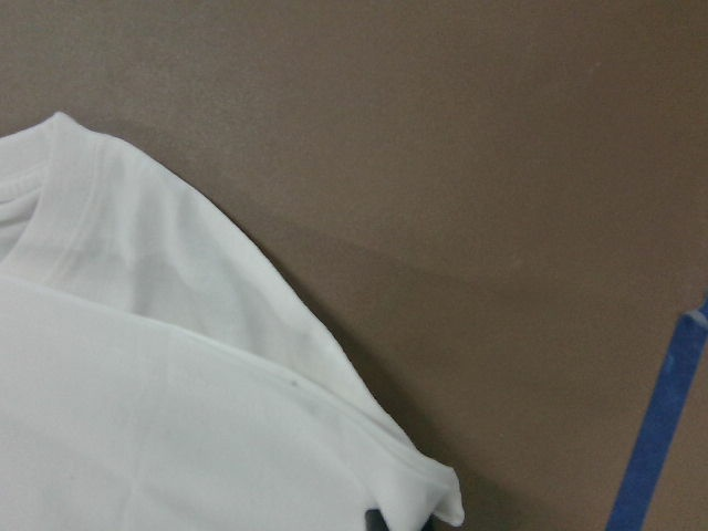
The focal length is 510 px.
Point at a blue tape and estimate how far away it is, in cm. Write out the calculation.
Position in the image: (643, 472)
Opposite edges: (646, 411), (677, 422)
Size in pixels = √((677 − 646)² + (422 − 411)²) = 33 px
True size ≈ 1.0 cm
Depth = focal length × true size ÷ size in pixels = 510 × 1.0 ÷ 33 = 15.5 cm
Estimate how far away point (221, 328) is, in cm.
19.2
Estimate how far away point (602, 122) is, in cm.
17.9
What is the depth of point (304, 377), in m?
0.179
